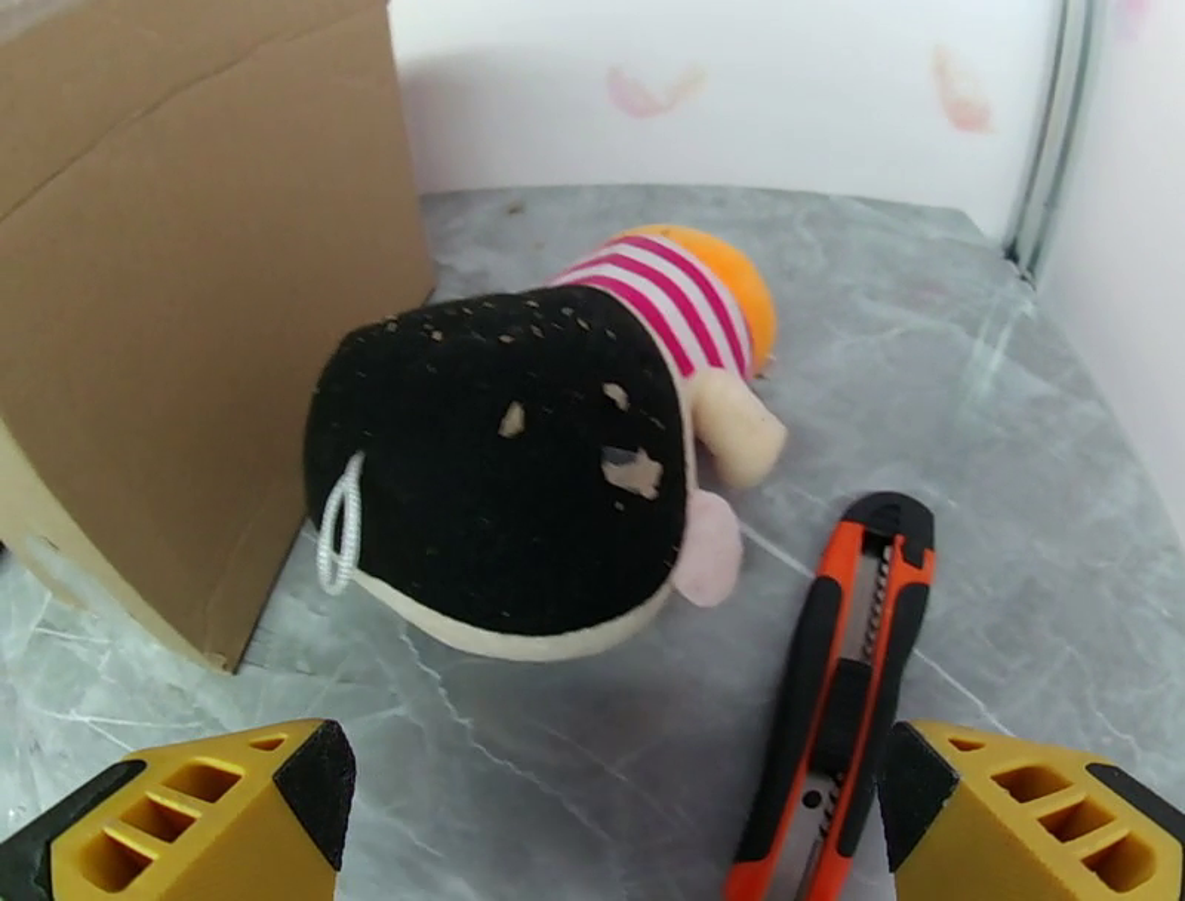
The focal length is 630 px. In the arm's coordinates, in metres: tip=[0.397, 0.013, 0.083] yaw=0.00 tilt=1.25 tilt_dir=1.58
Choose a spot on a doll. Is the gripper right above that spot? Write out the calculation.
Doll: at (519, 460)
Spot straight below the gripper: (625, 835)
Gap right in the picture ≈ -0.019 m
Gap up in the picture ≈ 0.052 m
Picture right, in the arm's axes = (cos(yaw), sin(yaw)) = (cos(0.00), sin(0.00)) = (1.000, 0.000)
Picture up, in the arm's axes = (-sin(yaw), cos(yaw)) = (0.000, 1.000)
Move = gap right * picture right + gap up * picture up = -0.019 * (1.000, 0.000) + 0.052 * (0.000, 1.000) = (-0.019, 0.052) m
Goal = tip + move = (0.397, 0.013) + (-0.019, 0.052) = (0.378, 0.065) m
Distance to move = sqrt((-0.019)^2 + 0.052^2) = 0.055 m
Lined up (within 0.02 m)? 0.055 >= 0.02, so no
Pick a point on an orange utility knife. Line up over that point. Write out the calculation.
Orange utility knife: at (845, 682)
Spot straight below the gripper: (625, 835)
Gap right in the picture ≈ 0.061 m
Gap up in the picture ≈ 0.036 m
Picture right, in the arm's axes = (cos(yaw), sin(yaw)) = (cos(0.00), sin(0.00)) = (1.000, 0.000)
Picture up, in the arm's axes = (-sin(yaw), cos(yaw)) = (0.000, 1.000)
Move = gap right * picture right + gap up * picture up = 0.061 * (1.000, 0.000) + 0.036 * (0.000, 1.000) = (0.061, 0.036) m
Goal = tip + move = (0.397, 0.013) + (0.061, 0.036) = (0.458, 0.049) m
Distance to move = sqrt(0.061^2 + 0.036^2) = 0.071 m
Lined up before the move (within 0.02 m)? 0.071 >= 0.02, so no
